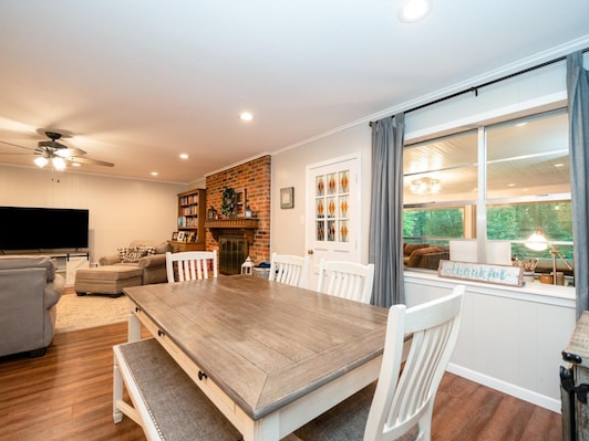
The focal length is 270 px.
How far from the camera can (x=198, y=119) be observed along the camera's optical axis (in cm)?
316

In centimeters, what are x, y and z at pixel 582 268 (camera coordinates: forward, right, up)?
(158, 177, -29)

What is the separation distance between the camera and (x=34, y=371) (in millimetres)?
2313

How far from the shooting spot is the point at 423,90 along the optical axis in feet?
7.72

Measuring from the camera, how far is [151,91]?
2528mm

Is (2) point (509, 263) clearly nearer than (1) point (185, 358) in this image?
No

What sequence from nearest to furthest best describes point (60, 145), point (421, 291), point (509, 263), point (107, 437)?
point (107, 437)
point (509, 263)
point (421, 291)
point (60, 145)

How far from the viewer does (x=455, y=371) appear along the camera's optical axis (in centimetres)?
219

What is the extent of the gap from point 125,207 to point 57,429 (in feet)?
19.5

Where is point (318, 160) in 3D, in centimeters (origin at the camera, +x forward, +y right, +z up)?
(359, 33, 78)

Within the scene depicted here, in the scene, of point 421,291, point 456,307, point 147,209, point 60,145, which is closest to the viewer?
point 456,307

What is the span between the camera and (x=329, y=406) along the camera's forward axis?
85 centimetres

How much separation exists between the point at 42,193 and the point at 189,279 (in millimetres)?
5458

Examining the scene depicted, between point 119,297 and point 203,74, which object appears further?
point 119,297

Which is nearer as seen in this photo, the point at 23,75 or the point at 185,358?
the point at 185,358

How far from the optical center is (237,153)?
14.7 ft

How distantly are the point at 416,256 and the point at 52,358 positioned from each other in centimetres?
349

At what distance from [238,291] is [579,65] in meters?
2.61

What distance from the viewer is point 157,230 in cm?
719

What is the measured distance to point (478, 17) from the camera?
59.7 inches

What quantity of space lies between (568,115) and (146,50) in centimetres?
285

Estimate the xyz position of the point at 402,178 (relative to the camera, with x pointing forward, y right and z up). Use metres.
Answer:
(2.55, 1.03, 0.40)

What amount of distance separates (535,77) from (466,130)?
1.84ft
